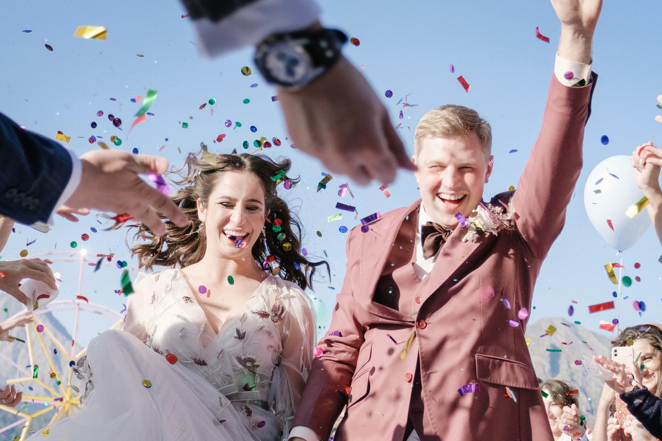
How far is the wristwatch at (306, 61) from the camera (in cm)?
129.0
